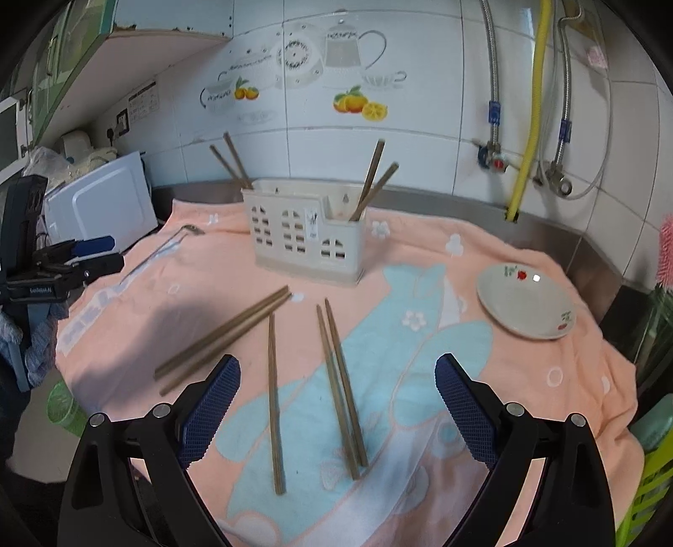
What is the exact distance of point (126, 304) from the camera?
14.40 inches

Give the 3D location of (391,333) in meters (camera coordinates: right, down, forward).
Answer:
(0.071, 0.062, 0.325)

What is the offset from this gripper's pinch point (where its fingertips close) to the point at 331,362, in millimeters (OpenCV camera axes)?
(-7, 51, 160)

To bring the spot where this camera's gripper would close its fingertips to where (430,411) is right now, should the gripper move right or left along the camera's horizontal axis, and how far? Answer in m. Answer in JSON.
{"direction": "right", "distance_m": 0.098}

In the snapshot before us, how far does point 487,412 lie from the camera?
0.213ft

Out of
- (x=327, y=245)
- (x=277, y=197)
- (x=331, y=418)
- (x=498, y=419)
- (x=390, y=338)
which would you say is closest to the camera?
(x=498, y=419)

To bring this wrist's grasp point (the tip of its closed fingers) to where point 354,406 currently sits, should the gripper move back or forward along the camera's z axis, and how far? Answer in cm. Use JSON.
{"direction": "forward", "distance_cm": 11.6}

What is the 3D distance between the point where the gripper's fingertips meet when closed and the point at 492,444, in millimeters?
87

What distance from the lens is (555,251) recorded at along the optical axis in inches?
14.92

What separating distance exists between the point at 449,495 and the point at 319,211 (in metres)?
0.360

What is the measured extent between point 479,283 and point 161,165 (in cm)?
85.0

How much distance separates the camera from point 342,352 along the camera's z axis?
0.994 ft

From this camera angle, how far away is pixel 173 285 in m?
0.409

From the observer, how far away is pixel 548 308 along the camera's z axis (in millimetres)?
317

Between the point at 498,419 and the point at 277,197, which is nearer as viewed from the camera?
the point at 498,419

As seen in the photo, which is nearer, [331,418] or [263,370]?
[331,418]

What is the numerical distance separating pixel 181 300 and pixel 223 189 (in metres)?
0.306

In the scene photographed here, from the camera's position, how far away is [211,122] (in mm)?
467

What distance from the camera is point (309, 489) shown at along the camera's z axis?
177mm

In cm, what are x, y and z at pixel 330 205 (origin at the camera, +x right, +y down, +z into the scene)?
(-0.8, -12.6, 39.1)

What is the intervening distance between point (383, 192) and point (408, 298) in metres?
0.202

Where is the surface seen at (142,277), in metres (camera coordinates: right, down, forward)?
(-0.396, -0.018, 0.422)

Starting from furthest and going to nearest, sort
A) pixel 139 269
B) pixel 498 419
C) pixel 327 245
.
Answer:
1. pixel 139 269
2. pixel 327 245
3. pixel 498 419

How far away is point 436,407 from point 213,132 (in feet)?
2.216

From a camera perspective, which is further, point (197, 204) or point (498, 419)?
point (197, 204)

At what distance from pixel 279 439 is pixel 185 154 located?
685 millimetres

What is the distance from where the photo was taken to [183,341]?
310mm
